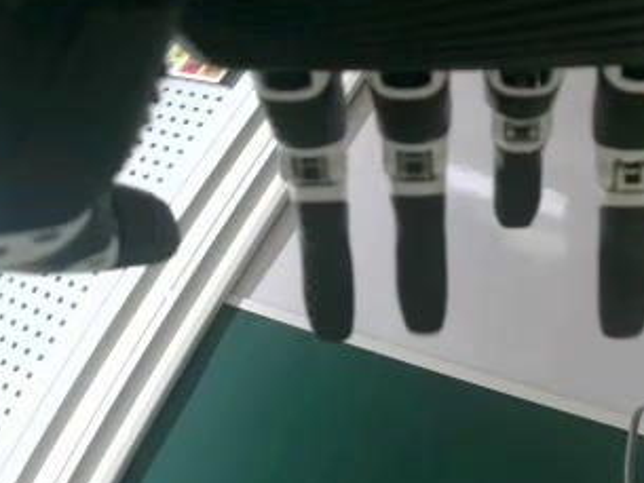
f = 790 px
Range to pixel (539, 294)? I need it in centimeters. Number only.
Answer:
77.6
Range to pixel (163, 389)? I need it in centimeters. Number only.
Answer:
81.3
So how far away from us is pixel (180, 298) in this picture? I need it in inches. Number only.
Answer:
34.5
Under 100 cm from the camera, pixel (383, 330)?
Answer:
Yes
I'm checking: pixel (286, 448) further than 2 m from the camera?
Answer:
No
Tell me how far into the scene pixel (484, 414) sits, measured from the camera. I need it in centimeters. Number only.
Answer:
71.1
